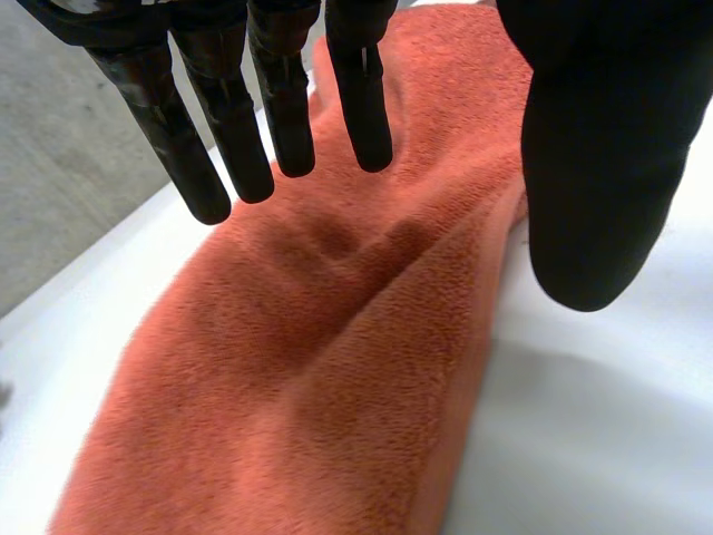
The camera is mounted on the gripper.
Measured in 3D, the distance from the spot at x=71, y=438 to the spot at x=18, y=446 is 57 mm.
Measured in 3D, the distance from the spot at x=45, y=404 to the spot at x=50, y=270 is 418 mm.
Measured in 3D, the distance from the spot at x=6, y=283 to the spot at x=39, y=259 is 51 mm.
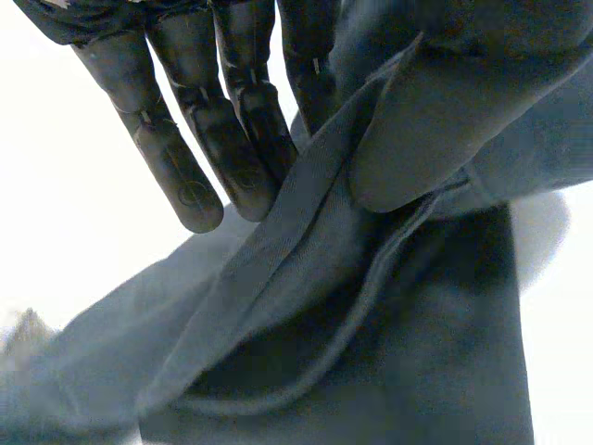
Measured in 3D, the distance from the spot at x=79, y=115 to the spot at x=69, y=122 is 19 mm.
Measured in 3D, the distance from the spot at x=139, y=232 to the spot at x=135, y=210 is 76 mm.
Measured in 3D, the distance from the spot at x=18, y=195 to the spot at x=76, y=148 is 106 mm.
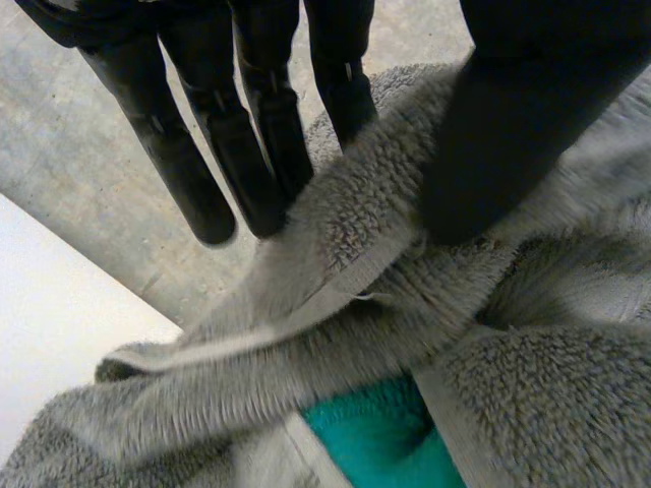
Measured in 3D, the distance from the spot at x=50, y=297 to the spot at x=91, y=107 is 213 mm.
Measured in 3D, the distance from the spot at x=313, y=118 to the spot at x=159, y=211 is 219 mm.
Measured in 3D, the distance from the spot at x=309, y=87 to the spot at x=50, y=116 is 293 mm.
